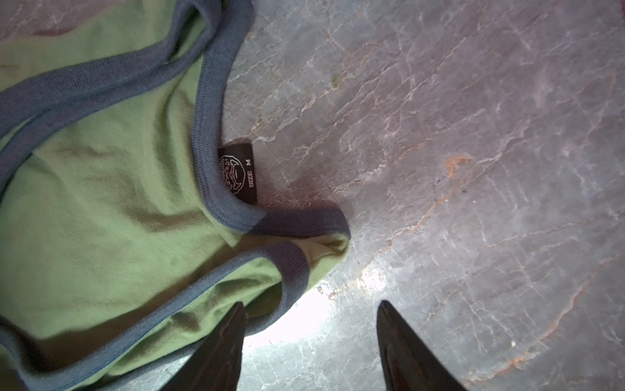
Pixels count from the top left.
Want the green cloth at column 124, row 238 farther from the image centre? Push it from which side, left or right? right
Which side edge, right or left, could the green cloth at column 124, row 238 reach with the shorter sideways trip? left
